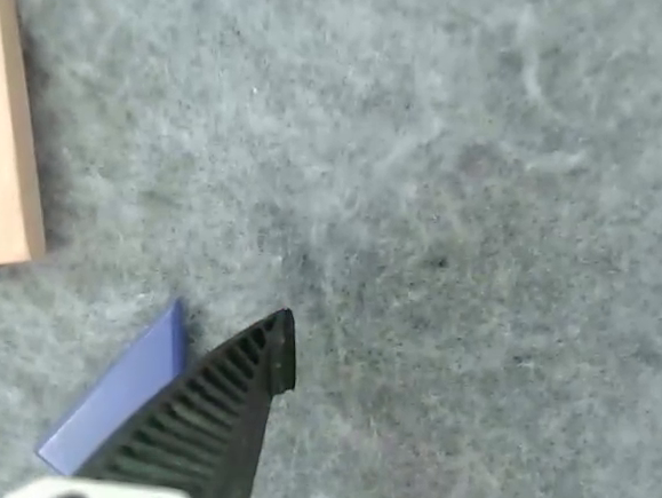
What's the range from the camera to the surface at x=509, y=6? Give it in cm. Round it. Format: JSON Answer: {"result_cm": 14}
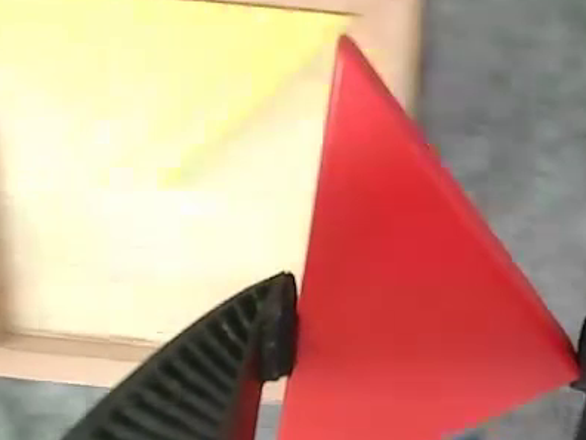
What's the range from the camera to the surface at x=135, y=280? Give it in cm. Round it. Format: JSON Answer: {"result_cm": 20}
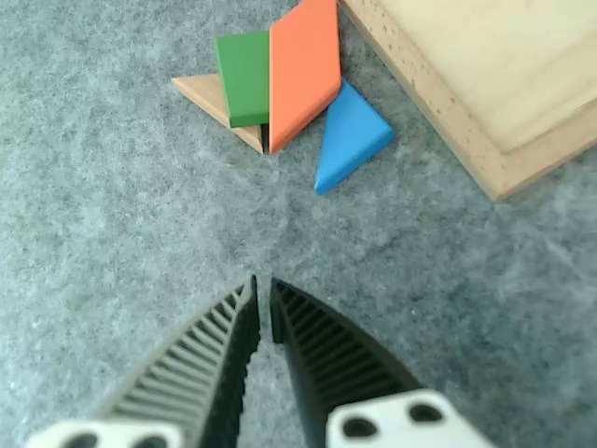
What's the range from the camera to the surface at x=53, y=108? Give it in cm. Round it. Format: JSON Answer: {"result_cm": 18}
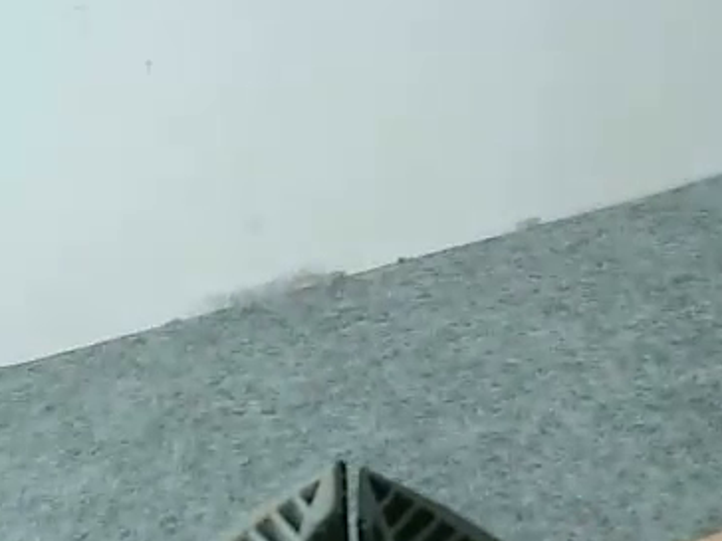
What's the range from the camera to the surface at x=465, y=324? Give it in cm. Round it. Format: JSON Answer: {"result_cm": 42}
